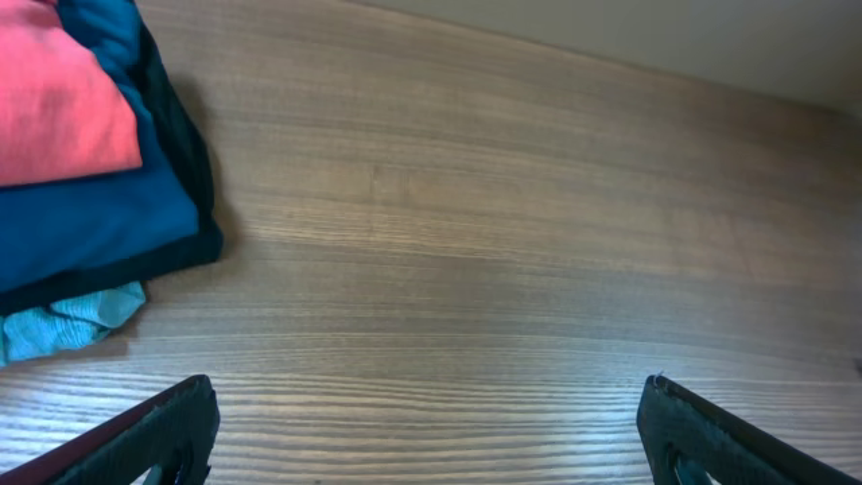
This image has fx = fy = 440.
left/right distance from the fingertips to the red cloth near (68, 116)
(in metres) left 0.200 metres
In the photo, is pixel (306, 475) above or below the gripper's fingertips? below
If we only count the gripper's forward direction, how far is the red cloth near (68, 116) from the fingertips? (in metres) 0.173 metres
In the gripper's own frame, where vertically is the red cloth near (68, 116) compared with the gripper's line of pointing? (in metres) up 0.030 metres
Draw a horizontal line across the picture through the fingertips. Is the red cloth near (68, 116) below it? no
